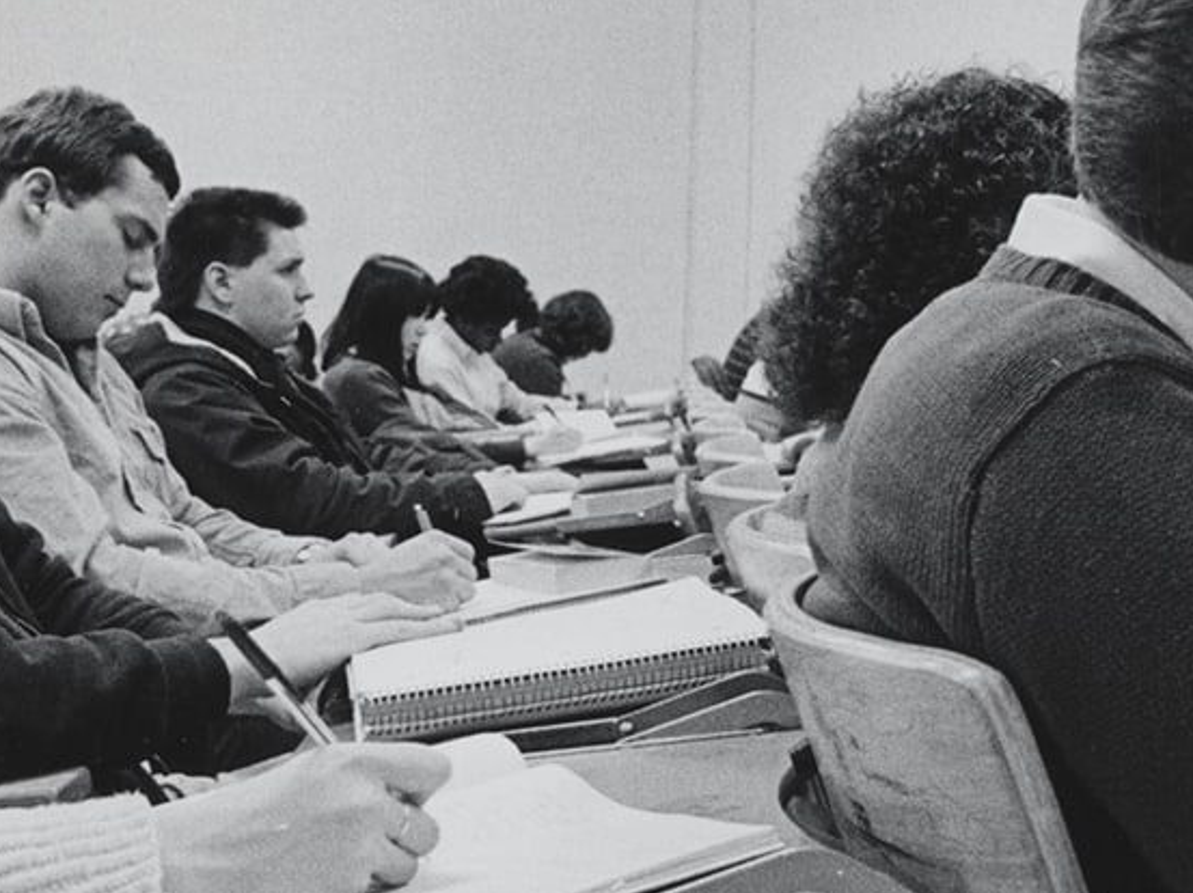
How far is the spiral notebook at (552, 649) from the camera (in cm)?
179.7
